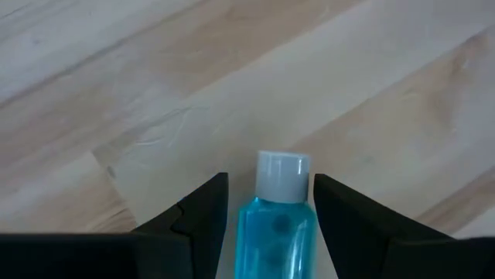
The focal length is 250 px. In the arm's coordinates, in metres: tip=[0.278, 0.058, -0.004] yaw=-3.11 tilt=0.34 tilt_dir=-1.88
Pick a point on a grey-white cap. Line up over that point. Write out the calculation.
Grey-white cap: at (282, 173)
Going straight down, the gripper lands at: (271, 182)
Gap right in the image ~ 0.002 m
Gap up in the image ~ 0.006 m
Image right, in the arm's axes = (cos(yaw), sin(yaw)) = (cos(-3.11), sin(-3.11)) = (-1.000, -0.032)
Image up, in the arm's axes = (-sin(yaw), cos(yaw)) = (0.032, -1.000)
Move = gap right * image right + gap up * image up = 0.002 * (-1.000, -0.032) + 0.006 * (0.032, -1.000) = (-0.002, -0.006) m
New position = tip + move = (0.278, 0.058) + (-0.002, -0.006) = (0.276, 0.052) m
Distance to move = sqrt((-0.002)**2 + (-0.006)**2) = 0.006 m
Already lined up (within 0.02 m)? 0.006 < 0.02, so yes
